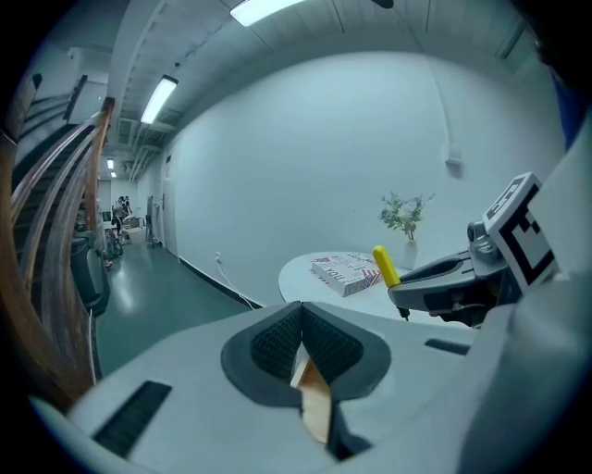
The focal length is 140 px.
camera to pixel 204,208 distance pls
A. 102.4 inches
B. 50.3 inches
B
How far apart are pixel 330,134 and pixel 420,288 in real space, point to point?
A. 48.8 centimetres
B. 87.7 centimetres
B
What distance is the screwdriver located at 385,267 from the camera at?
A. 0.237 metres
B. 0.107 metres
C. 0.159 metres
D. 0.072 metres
C
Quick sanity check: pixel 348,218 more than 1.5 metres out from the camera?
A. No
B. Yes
A
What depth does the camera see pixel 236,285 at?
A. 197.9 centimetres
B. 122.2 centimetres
B
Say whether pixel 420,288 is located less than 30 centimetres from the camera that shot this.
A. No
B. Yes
B
